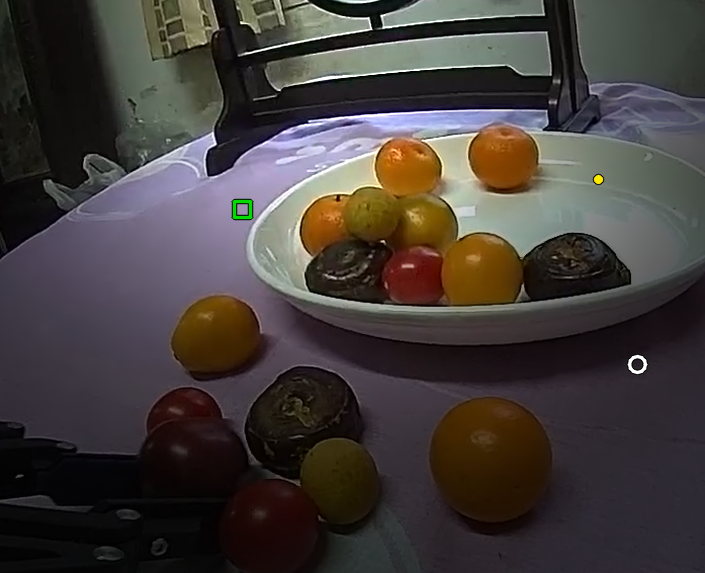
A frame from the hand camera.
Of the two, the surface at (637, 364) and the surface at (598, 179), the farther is the surface at (598, 179).
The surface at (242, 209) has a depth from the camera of 19 inches.
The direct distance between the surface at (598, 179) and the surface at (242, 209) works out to 10 inches.
